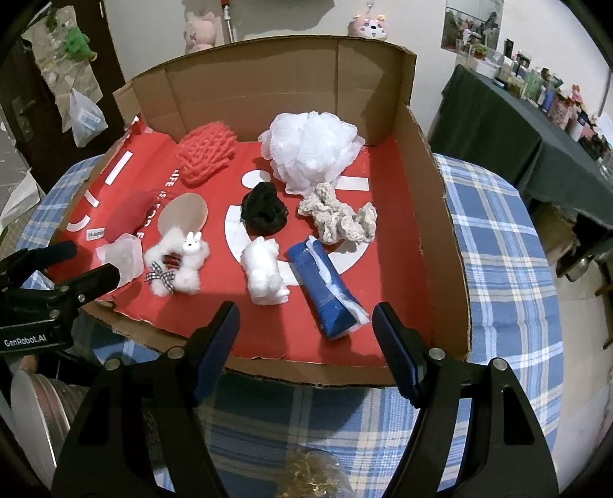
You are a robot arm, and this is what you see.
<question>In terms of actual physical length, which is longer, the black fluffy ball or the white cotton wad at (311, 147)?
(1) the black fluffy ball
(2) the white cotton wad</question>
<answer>(2) the white cotton wad</answer>
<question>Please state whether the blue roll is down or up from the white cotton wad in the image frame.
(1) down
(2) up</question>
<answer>(1) down</answer>
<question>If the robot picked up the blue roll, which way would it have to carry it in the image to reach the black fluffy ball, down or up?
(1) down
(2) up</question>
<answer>(2) up</answer>
